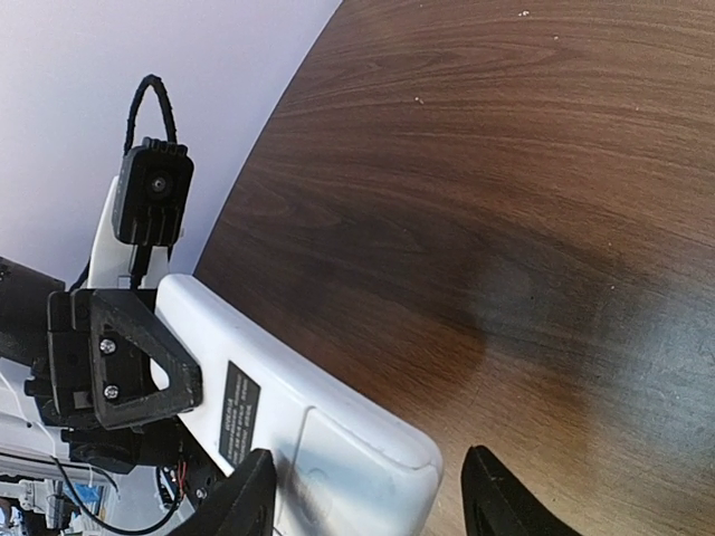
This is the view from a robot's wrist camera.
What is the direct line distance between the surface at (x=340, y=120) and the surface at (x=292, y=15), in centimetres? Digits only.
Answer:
32
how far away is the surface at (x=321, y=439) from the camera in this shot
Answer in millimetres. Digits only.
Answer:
83
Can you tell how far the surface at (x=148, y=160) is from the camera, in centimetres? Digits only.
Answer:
16
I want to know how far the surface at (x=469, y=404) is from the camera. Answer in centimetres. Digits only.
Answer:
22
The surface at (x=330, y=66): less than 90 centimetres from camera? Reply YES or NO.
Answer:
YES
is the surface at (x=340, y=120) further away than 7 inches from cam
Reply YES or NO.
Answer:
YES
